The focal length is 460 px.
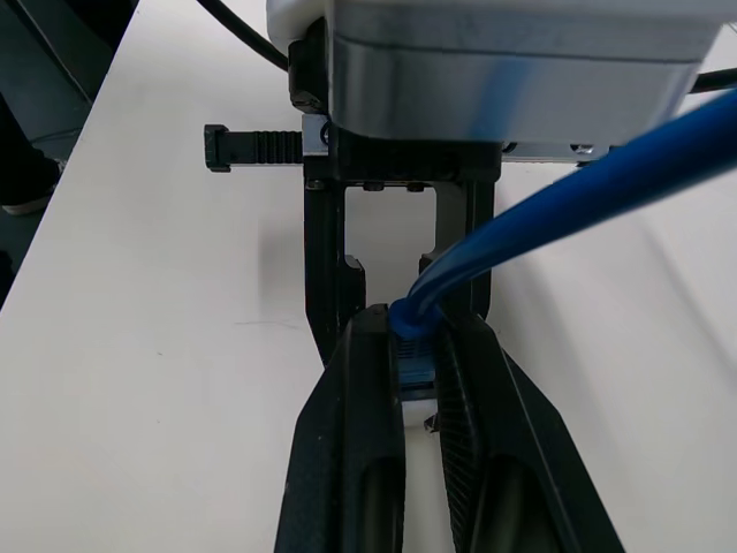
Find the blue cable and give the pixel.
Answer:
(577, 176)

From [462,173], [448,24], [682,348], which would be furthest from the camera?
[682,348]

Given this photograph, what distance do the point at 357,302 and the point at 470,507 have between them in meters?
0.06

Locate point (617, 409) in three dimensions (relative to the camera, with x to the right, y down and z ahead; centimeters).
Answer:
(8.0, 4.2, 14.1)

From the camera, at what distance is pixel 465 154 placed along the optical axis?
10.8cm

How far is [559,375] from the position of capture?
148mm

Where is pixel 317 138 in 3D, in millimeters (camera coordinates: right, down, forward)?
(-11, -32, 107)

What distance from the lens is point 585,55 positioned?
0.06m

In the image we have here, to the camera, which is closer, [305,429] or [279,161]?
[305,429]

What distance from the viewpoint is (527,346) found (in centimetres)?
15.2

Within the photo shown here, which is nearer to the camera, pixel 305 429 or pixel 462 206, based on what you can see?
pixel 305 429

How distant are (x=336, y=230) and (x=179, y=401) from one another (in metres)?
0.07

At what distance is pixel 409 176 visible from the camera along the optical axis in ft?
0.36

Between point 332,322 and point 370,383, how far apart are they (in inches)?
1.92

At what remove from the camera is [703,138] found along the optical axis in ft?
0.13

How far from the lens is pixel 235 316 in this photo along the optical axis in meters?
0.15

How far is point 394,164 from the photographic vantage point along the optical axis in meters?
0.11

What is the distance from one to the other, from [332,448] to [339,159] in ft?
0.22
